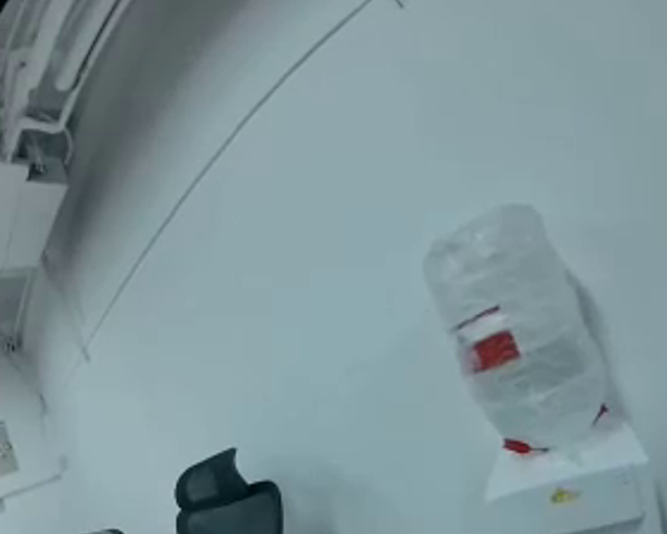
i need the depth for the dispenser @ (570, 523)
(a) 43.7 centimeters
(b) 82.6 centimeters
a
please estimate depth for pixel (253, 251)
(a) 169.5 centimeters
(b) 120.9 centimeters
b
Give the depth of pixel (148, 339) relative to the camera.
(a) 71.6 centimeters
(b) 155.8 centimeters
b
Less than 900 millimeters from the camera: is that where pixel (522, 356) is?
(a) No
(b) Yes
b
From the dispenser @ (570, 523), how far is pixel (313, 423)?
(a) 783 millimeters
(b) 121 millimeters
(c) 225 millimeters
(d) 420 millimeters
a
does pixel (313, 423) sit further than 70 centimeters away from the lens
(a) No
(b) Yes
b
